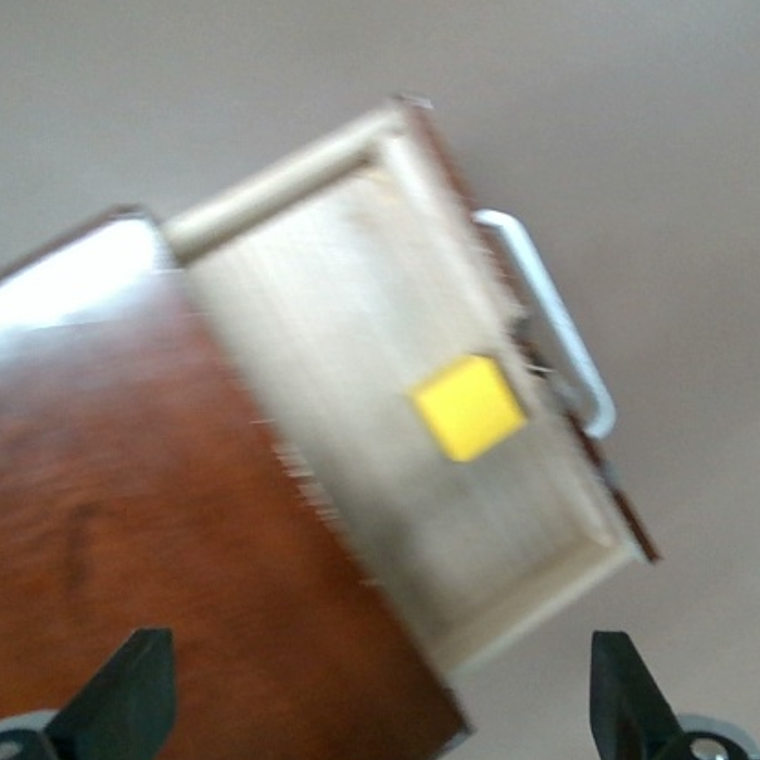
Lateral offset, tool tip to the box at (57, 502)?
Left 7 in.

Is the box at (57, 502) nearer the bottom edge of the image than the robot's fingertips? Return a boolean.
False.

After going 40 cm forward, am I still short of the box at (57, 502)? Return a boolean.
False

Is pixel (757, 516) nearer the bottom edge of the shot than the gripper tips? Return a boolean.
False.

